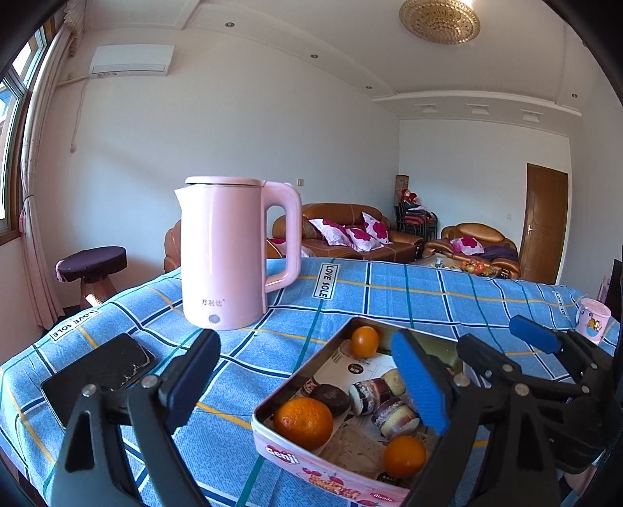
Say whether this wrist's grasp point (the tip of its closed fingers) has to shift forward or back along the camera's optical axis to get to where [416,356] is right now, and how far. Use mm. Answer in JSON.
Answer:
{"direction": "back", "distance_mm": 36}

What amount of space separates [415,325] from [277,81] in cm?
295.2

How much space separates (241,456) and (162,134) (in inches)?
91.57

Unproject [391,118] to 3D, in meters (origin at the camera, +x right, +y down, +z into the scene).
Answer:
(1.687, -2.875, 3.749)

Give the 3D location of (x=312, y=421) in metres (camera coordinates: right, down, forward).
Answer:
(0.006, 0.113, 0.148)

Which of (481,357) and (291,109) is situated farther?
(291,109)

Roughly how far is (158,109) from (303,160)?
1.790 meters

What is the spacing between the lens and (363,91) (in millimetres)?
3040

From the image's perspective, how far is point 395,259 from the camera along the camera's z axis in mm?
2702

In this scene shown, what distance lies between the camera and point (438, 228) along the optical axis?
12.565ft

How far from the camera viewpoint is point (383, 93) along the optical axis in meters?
3.034

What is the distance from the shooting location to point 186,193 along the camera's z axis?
0.937ft

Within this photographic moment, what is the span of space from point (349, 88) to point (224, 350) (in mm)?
3965

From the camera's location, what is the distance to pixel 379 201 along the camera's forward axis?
12.882 feet

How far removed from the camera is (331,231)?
2375 millimetres

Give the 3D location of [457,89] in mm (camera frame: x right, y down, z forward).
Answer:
(2293, -2663, 2253)

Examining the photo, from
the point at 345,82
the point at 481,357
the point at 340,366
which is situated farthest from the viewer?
the point at 345,82

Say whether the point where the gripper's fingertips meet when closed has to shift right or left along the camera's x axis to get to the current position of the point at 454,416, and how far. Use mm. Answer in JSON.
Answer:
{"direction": "right", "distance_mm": 49}

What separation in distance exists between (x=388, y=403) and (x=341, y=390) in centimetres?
4.7

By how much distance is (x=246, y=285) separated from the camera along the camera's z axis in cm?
33.5

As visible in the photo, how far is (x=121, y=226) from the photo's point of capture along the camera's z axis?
1.574 m

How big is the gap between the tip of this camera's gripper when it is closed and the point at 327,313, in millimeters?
254

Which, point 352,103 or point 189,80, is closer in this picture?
point 189,80

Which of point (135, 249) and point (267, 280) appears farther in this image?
point (135, 249)

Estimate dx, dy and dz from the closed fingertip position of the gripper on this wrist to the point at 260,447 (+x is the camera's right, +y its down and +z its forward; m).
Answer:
(-0.034, 0.103, 0.011)

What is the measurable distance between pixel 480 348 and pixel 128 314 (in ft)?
1.320

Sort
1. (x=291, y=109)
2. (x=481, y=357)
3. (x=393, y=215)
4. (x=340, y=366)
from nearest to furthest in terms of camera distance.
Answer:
(x=481, y=357), (x=340, y=366), (x=291, y=109), (x=393, y=215)
